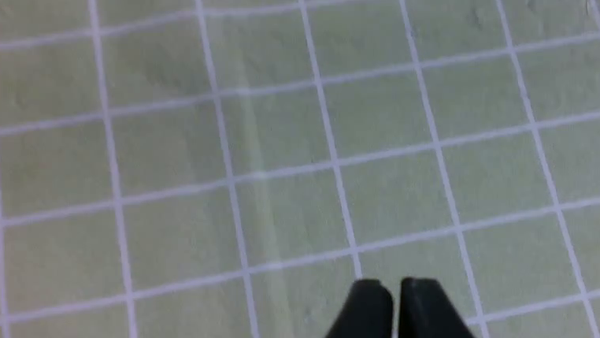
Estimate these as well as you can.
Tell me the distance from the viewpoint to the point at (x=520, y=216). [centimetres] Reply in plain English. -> 31.9 cm or so.
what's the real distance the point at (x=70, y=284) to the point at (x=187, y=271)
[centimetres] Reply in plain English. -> Around 4.7 cm.
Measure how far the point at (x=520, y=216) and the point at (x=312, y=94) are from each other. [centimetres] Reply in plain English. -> About 11.2 cm.
